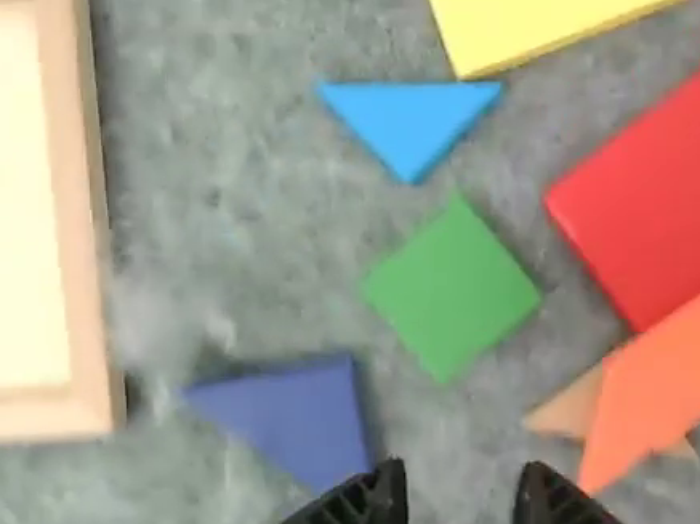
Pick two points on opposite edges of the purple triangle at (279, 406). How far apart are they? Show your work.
Physical size ~ 3.0 cm
Edges: (274, 363), (287, 471)
Apparent size = sqrt((287 - 274)**2 + (471 - 363)**2) = 109 px
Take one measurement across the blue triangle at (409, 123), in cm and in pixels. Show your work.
Physical size ~ 2.4 cm
Edges: (409, 84), (409, 181)
Apparent size = 181 - 84 = 97 px
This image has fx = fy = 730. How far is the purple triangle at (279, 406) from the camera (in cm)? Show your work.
Distance from the camera = focal length * physical size / apparent size = 730 * 3.0 / 109 = 20.1 cm
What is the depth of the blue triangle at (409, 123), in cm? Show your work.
Distance from the camera = focal length * physical size / apparent size = 730 * 2.4 / 97 = 18.1 cm
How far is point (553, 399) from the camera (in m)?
0.198
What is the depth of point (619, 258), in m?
0.192
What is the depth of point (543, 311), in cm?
19.7
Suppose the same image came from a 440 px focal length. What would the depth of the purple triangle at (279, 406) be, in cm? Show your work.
Distance from the camera = focal length * physical size / apparent size = 440 * 3.0 / 109 = 12.1 cm
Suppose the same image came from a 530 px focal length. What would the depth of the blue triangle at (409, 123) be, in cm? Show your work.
Distance from the camera = focal length * physical size / apparent size = 530 * 2.4 / 97 = 13.1 cm
